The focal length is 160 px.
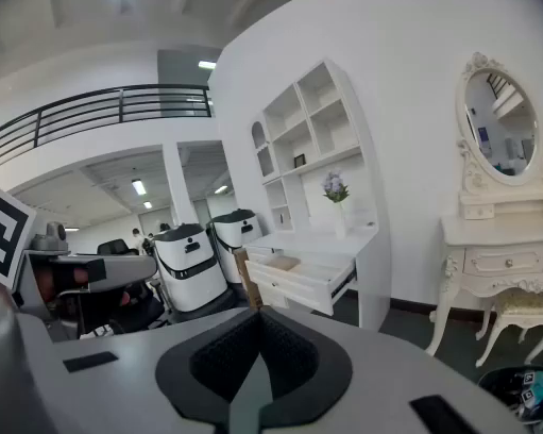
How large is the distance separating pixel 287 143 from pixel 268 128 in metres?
0.238

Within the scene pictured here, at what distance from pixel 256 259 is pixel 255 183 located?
1.153 m

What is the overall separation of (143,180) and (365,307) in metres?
4.650

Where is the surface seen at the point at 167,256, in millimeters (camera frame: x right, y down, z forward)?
(-1008, 380, 1360)

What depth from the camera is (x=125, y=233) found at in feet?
13.070

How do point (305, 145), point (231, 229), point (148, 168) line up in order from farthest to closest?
point (148, 168) → point (231, 229) → point (305, 145)

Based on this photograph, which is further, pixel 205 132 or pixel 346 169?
pixel 205 132

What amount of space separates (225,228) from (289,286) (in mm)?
1282

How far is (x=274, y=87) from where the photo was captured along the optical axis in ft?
4.722

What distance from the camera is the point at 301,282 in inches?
25.29

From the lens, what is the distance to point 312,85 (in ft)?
3.579

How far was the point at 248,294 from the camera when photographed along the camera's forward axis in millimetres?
1571

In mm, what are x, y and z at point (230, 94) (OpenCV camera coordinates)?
(-602, -1858, 2064)

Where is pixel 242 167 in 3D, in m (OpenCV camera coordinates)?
(-0.414, -0.724, 2.280)

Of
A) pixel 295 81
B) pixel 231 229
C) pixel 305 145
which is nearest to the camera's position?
pixel 295 81

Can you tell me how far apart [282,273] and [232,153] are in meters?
2.213

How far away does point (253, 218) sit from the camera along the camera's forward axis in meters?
2.008

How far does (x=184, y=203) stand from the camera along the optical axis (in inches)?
86.44

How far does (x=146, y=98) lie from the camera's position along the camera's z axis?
77.48 inches

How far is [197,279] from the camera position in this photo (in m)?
1.437

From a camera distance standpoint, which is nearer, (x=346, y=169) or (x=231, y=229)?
(x=346, y=169)

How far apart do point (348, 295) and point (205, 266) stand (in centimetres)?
148.1

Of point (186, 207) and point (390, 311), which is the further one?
point (186, 207)
